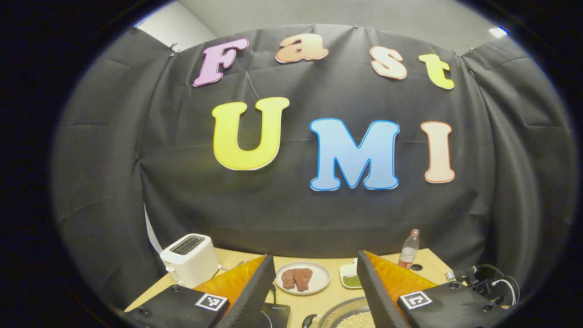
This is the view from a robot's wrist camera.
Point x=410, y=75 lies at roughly 25.2in from the camera.
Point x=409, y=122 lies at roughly 25.7in from the camera.
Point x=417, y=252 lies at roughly 23.6in from the camera.
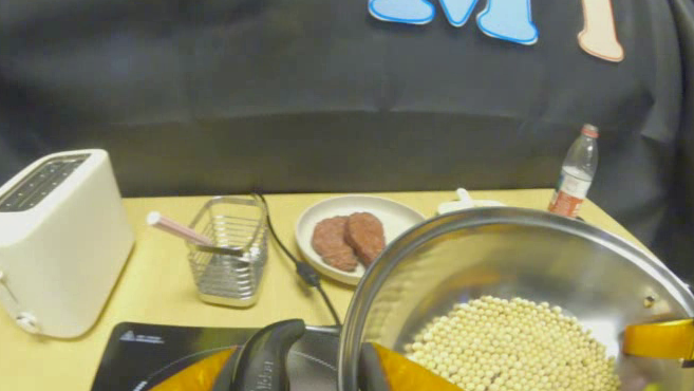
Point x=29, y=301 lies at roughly 8.6in from the camera.
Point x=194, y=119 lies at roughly 20.9in from the camera.
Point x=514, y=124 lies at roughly 25.8in from the camera.
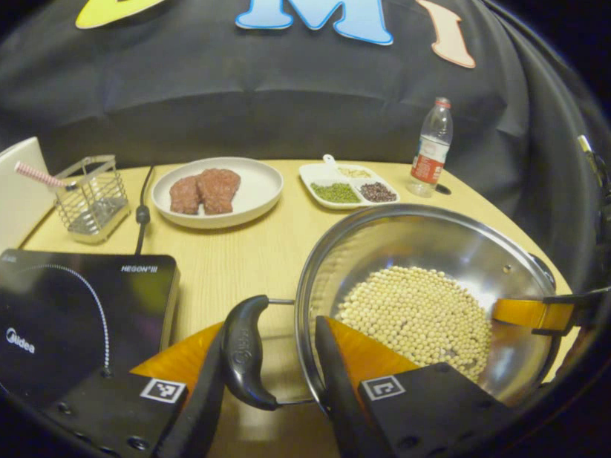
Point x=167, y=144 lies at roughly 17.3in from the camera.
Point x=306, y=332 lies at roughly 5.0in from the camera.
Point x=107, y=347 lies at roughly 3.9in from the camera.
